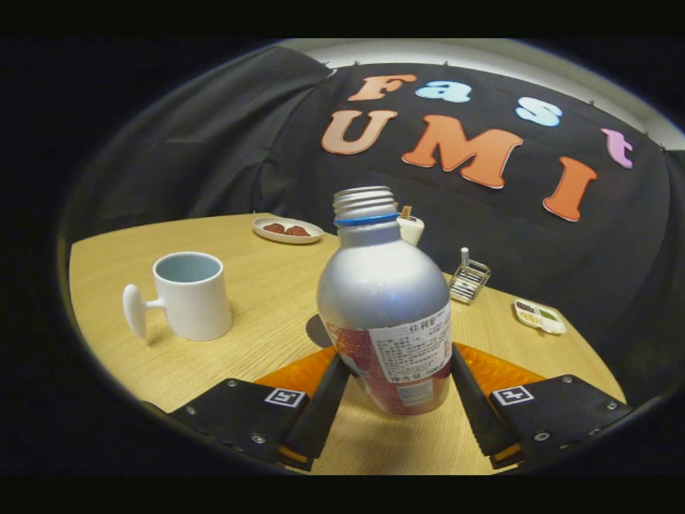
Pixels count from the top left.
Which of the bottle at (386, 308) or the spot at pixel (362, 168) is the shorter distance from the camera? The bottle at (386, 308).
Is the table at (265, 314) or the small white pot at (412, 228) the nearer one? The table.
What's the distance from my viewpoint to the spot at pixel (499, 183)? Give it in inches. Approximately 24.3 in.
Pick the farther one: the spot at pixel (451, 132) or the spot at pixel (384, 345). The spot at pixel (451, 132).
Straight-line distance, the table at (265, 314) to the bottle at (386, 308)? Give it in inches. Approximately 10.0 in.
Could you tell me how far apart the spot at pixel (362, 168) and the spot at pixel (384, 345) really are? Give it in inches. Approximately 34.6 in.
Is the spot at pixel (275, 197) or is the spot at pixel (389, 126) the farther one from the camera? The spot at pixel (275, 197).
For this image, determine the depth of the spot at pixel (337, 98). Give it in inches. Approximately 32.6 in.
